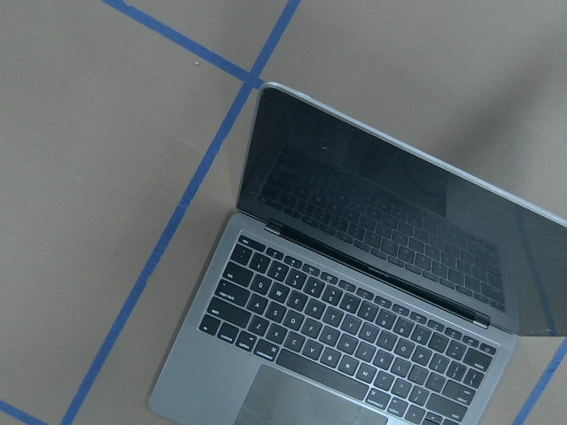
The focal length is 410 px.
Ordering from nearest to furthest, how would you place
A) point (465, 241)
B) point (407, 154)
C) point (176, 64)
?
1. point (407, 154)
2. point (465, 241)
3. point (176, 64)

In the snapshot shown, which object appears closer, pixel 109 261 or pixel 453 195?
pixel 453 195

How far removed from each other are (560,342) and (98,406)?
0.467 m

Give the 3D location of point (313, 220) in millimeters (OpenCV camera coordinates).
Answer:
(25, 6, 342)

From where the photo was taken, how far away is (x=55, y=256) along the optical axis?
15.64 inches

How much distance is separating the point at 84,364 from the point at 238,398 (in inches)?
6.14

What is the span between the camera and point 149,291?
0.401 metres

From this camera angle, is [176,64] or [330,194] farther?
[176,64]

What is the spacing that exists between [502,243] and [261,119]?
161mm

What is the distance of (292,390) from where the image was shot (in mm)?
403

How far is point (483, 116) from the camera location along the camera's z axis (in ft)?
1.294

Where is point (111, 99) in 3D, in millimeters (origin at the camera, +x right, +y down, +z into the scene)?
(-163, -108, 388)

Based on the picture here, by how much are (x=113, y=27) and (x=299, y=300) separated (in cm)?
31.2

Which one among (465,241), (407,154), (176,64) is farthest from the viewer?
(176,64)

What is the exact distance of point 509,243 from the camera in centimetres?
24.3

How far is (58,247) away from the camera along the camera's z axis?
0.397 m

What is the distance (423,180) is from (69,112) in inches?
13.19

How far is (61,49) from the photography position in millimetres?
384

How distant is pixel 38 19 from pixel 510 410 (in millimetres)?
598

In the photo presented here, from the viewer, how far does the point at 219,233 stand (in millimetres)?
398

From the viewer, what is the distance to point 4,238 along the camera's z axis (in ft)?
1.297

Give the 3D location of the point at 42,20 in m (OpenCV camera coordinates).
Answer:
(-0.225, -0.181, 0.382)
